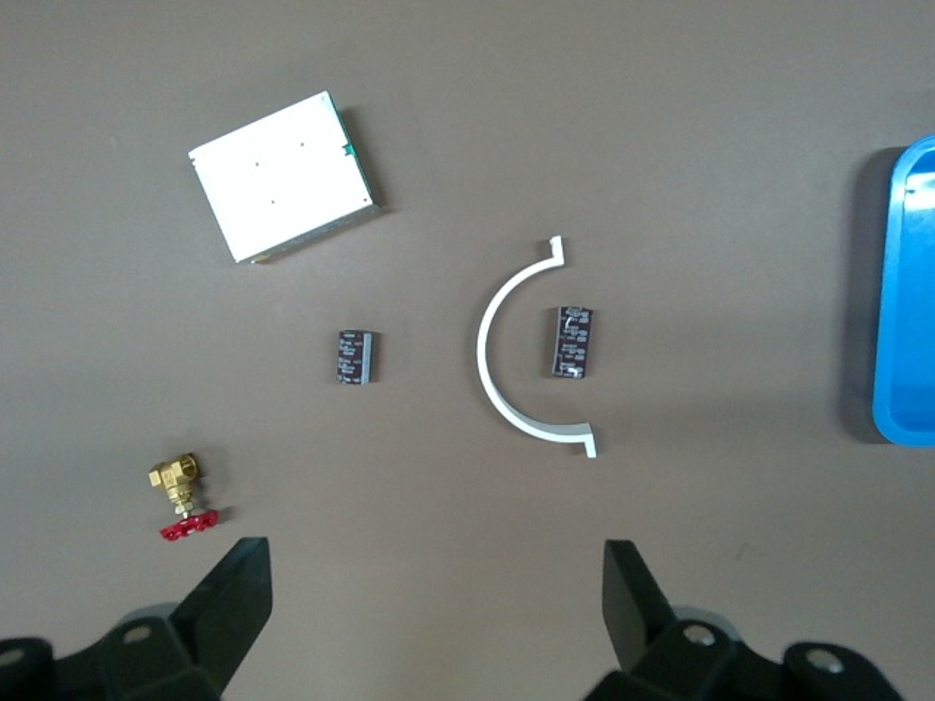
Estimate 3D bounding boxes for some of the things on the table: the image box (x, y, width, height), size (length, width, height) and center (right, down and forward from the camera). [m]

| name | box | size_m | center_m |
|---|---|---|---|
| brass valve | [149, 454, 50, 64] | [0.055, 0.037, 0.025] | [-0.279, 0.128, 0.540] |

